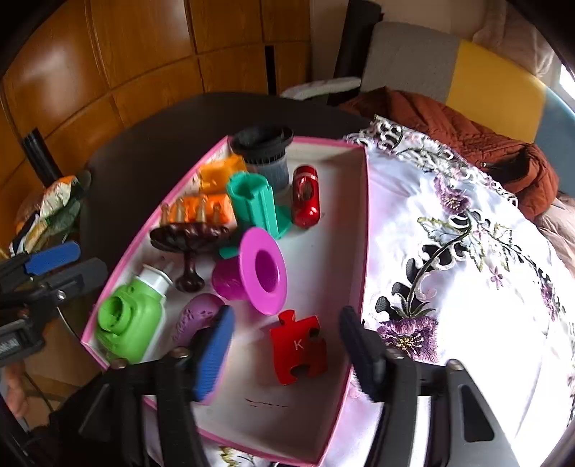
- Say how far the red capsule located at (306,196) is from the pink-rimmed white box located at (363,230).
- 0.058 m.
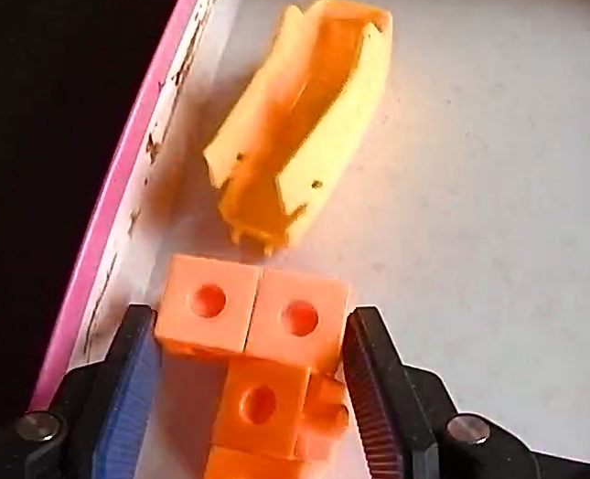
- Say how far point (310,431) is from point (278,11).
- 0.132 m.
